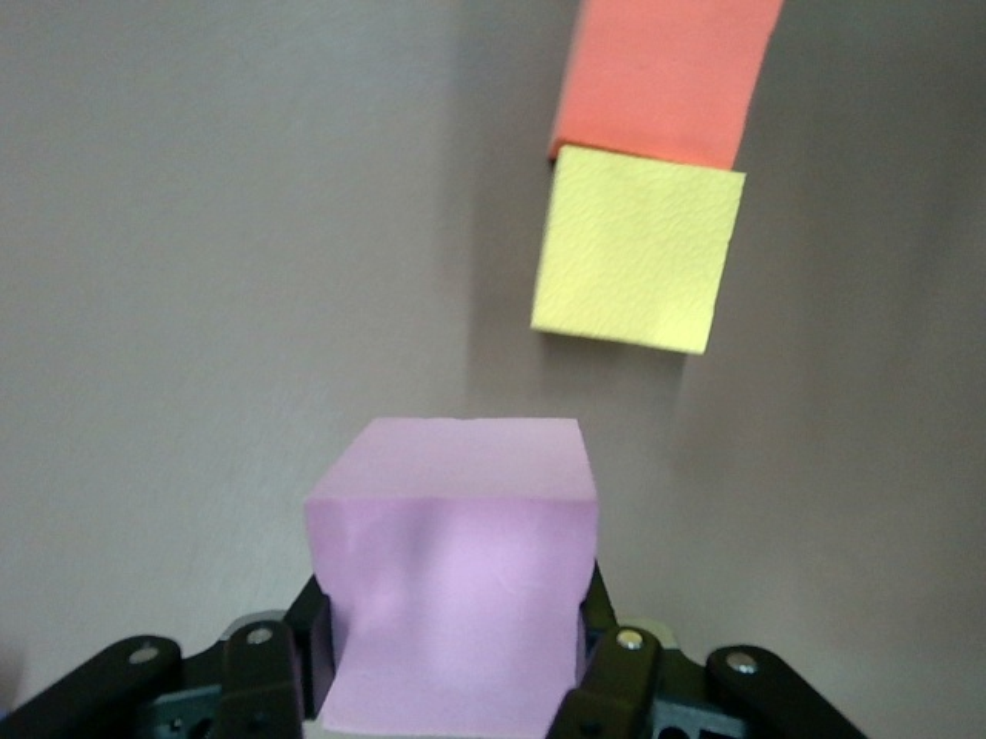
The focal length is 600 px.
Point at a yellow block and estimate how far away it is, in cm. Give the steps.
Pixel: (638, 231)
Edges: (622, 340), (651, 161)
Size in the image = sqrt((651 - 622)**2 + (340 - 161)**2) = 181 px
Actual size ~ 5.9 cm
Distance = focal length * actual size / size in the image = 600 * 5.9 / 181 = 19.6 cm
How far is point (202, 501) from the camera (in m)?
0.276
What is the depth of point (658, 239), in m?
0.196
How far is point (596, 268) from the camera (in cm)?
19.9
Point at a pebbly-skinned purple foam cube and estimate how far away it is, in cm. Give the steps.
Pixel: (453, 527)
Edges: (318, 578), (589, 578)
Size in the image = 589 - 318 = 271 px
Actual size ~ 5.8 cm
Distance = focal length * actual size / size in the image = 600 * 5.8 / 271 = 12.8 cm
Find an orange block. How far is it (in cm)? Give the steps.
Pixel: (663, 73)
Edges: (567, 72), (753, 84)
Size in the image = sqrt((753 - 567)**2 + (84 - 72)**2) = 186 px
Actual size ~ 5.9 cm
Distance = focal length * actual size / size in the image = 600 * 5.9 / 186 = 19.0 cm
